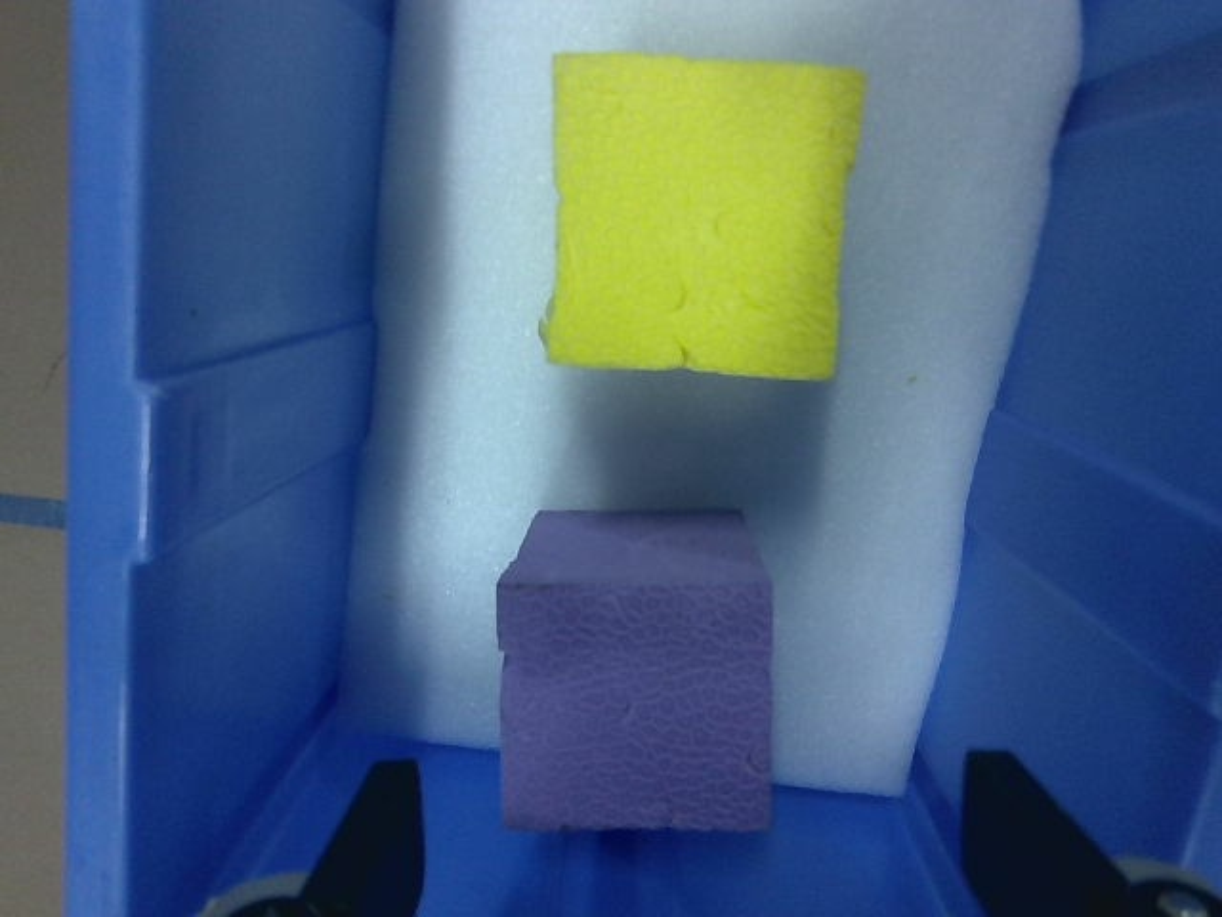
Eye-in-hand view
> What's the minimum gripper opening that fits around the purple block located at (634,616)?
About 56mm
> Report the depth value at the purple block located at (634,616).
About 183mm
